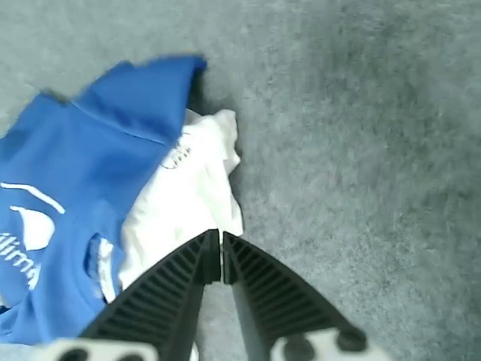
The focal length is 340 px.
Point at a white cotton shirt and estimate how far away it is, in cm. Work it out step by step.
Location: (189, 204)
Endpoints: (136, 200), (235, 200)
Apparent span = 235 - 136 = 99 px
Actual span ≈ 7.4 cm
Depth = focal length * actual span / apparent span = 340 * 7.4 / 99 = 25.4 cm
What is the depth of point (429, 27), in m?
0.233
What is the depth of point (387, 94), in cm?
24.5
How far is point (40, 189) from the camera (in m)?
0.278
